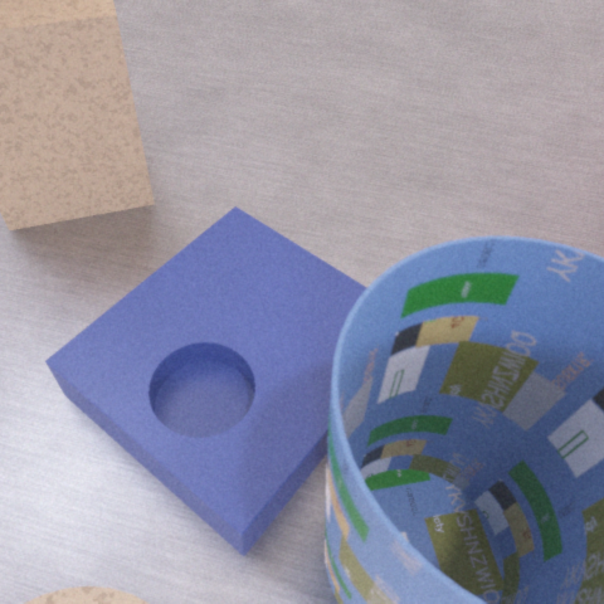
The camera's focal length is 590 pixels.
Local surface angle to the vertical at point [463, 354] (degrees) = 4
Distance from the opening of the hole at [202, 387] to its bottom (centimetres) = 1.6
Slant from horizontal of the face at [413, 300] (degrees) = 86
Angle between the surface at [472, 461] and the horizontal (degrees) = 85
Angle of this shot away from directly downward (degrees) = 36
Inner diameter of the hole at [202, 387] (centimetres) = 4.5
